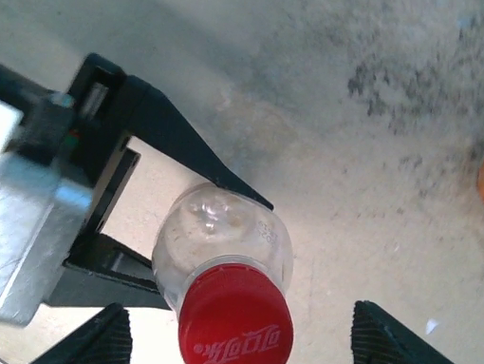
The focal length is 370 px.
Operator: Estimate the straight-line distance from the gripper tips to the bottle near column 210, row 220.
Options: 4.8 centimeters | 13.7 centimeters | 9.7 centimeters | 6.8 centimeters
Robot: 6.8 centimeters
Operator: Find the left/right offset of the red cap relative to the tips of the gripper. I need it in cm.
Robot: Left by 0.2 centimeters.
